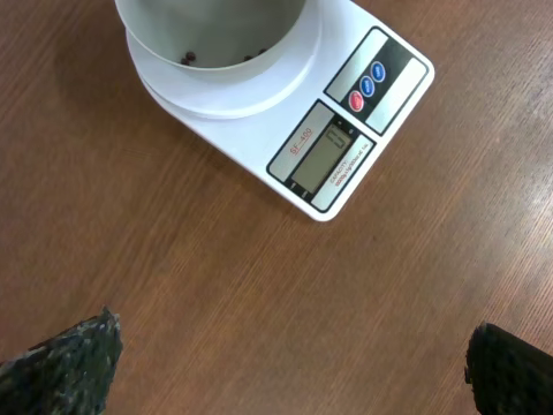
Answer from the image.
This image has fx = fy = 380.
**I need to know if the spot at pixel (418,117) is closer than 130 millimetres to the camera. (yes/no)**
No.

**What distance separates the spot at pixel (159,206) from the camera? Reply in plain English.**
The spot at pixel (159,206) has a depth from the camera of 300 millimetres.

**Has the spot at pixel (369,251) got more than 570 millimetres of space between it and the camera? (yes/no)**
No.

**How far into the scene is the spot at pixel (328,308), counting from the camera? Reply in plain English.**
The spot at pixel (328,308) sits 282 millimetres from the camera.

